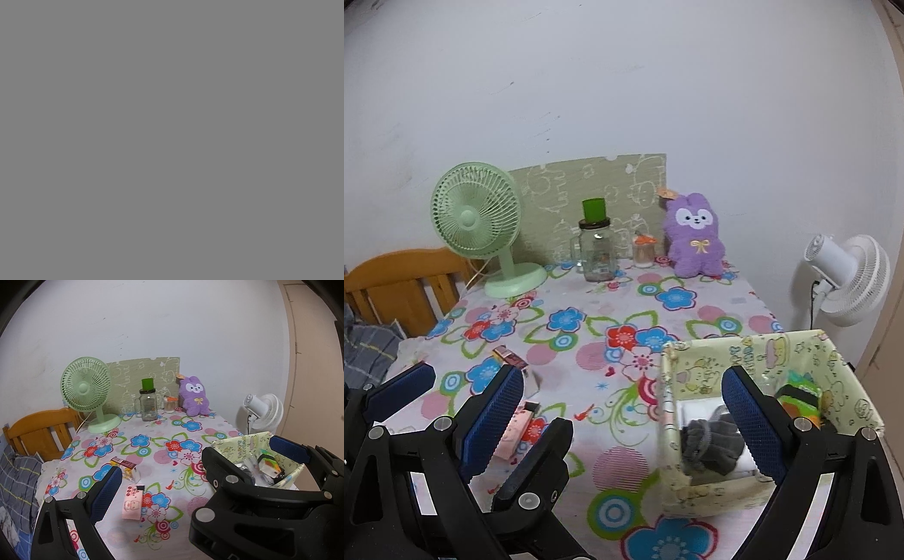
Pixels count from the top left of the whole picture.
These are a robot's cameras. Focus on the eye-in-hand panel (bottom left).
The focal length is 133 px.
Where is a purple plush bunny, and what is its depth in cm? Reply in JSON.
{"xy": [195, 396], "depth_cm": 61.0}
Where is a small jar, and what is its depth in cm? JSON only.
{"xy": [170, 405], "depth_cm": 64.6}
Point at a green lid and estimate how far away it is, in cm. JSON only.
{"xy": [147, 384], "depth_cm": 52.4}
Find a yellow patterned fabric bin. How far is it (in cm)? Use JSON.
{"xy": [234, 444], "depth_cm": 27.8}
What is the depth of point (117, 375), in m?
0.58
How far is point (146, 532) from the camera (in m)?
0.19
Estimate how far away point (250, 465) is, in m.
0.27
